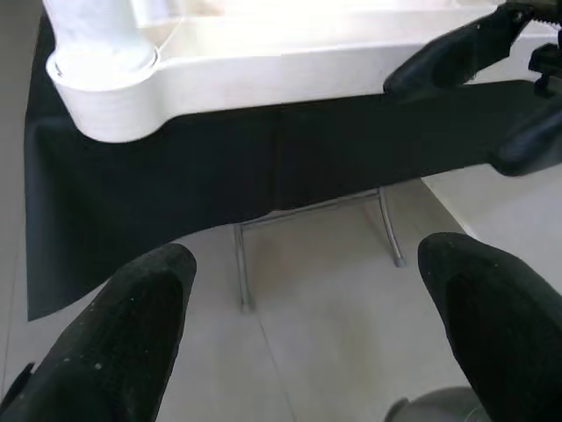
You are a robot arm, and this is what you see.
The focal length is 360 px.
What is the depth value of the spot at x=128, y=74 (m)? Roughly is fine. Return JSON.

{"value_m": 0.19}

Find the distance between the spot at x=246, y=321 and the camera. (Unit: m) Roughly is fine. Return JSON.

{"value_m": 0.87}

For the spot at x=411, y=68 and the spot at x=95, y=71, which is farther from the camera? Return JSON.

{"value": "spot at x=411, y=68"}

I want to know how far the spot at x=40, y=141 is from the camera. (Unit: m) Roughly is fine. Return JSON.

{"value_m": 0.21}

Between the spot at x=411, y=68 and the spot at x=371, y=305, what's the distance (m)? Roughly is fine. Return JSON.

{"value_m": 0.78}

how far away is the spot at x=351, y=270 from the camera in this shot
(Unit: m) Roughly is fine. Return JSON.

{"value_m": 0.98}

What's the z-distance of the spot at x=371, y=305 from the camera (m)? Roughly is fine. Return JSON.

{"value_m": 0.92}

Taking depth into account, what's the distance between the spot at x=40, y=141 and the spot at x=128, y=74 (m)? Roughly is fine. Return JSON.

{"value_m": 0.08}

